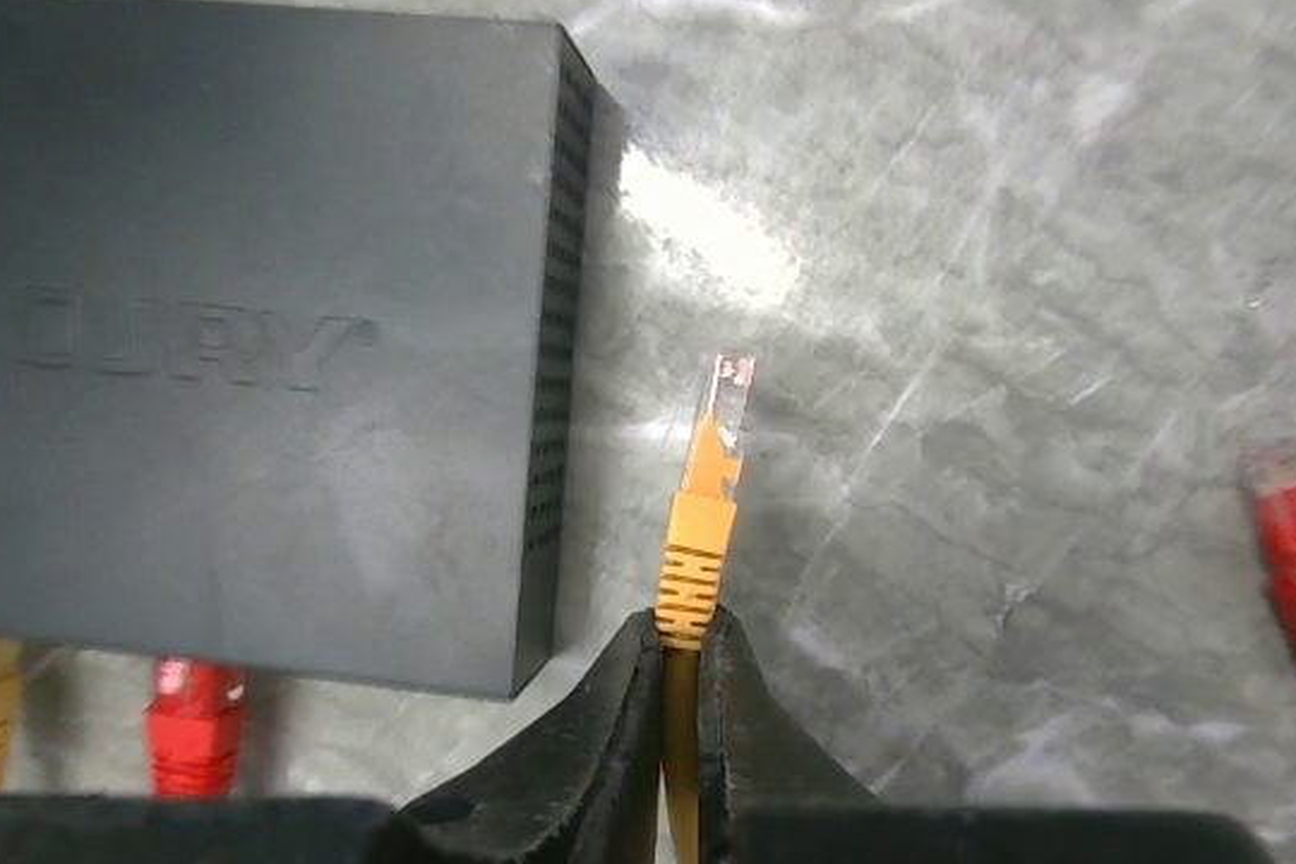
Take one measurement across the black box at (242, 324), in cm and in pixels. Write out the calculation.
True size ≈ 9.7 cm
Opposite edges: (218, 661), (265, 7)
Size in pixels = √((265 − 218)² + (661 − 7)²) = 656 px
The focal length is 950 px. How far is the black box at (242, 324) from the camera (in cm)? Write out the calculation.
Distance = focal length × true size / size in pixels = 950 × 9.7 / 656 = 14.0 cm
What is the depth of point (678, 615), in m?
0.14
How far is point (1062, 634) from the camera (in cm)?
16.1
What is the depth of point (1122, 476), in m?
0.16
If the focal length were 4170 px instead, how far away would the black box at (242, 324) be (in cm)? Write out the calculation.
Distance = focal length × true size / size in pixels = 4170 × 9.7 / 656 = 61.7 cm
